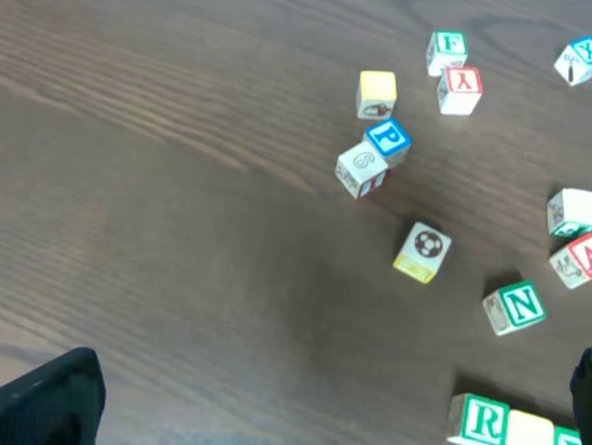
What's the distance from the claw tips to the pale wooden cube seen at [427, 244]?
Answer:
Approx. 0.270m.
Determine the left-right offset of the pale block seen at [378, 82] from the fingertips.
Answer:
Right: 0.039m.
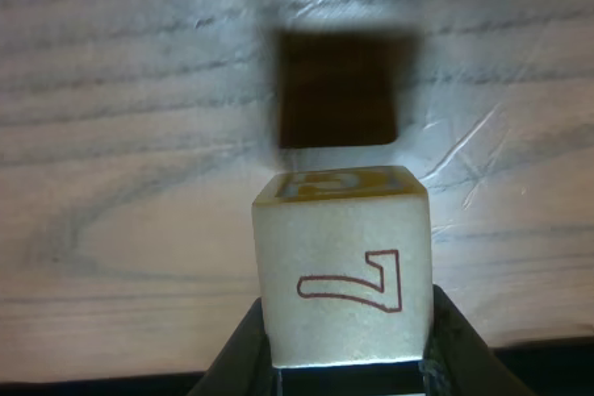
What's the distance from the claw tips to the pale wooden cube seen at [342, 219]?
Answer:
Approx. 0.032m.
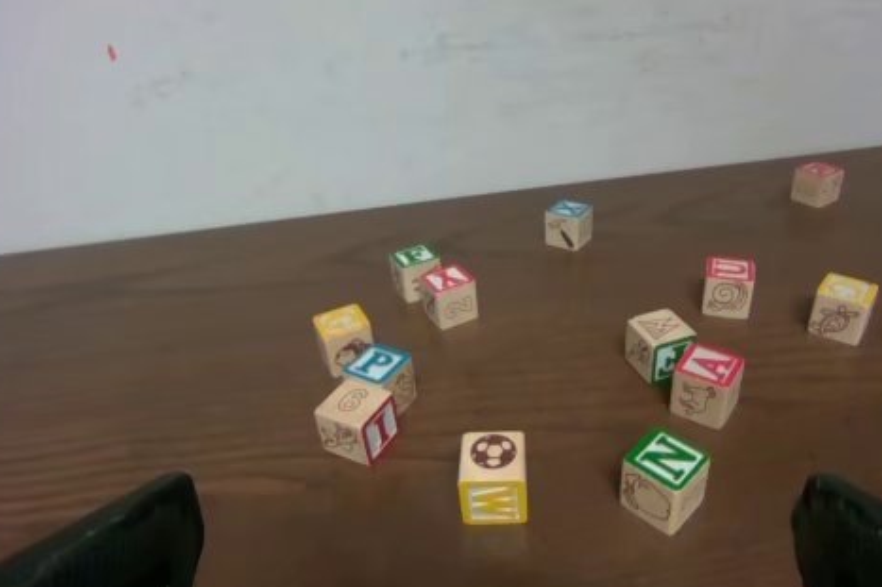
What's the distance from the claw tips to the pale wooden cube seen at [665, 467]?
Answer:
Approx. 0.196m.
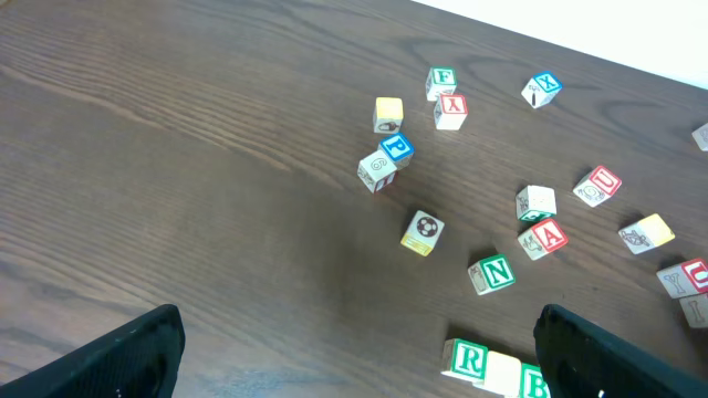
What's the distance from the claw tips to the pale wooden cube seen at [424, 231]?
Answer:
Approx. 0.267m.
